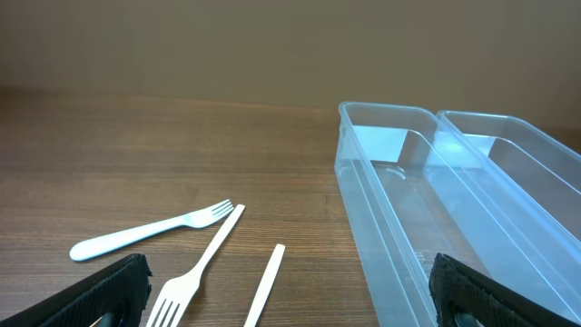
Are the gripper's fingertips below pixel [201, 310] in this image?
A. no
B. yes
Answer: A
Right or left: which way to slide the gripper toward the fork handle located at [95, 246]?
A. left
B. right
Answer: A
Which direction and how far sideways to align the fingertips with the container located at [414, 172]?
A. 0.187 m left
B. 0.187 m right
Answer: B
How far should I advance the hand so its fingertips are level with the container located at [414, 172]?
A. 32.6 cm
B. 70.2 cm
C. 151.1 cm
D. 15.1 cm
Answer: A
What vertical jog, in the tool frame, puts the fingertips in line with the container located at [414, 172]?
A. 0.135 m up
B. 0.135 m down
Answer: B
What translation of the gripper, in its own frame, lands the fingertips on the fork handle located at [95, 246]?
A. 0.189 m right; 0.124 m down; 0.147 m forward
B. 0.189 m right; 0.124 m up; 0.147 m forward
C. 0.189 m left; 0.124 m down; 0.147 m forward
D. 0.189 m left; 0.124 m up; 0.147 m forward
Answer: C
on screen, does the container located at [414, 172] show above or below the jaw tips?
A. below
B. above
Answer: B
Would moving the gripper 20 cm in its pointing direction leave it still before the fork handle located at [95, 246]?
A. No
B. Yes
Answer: A
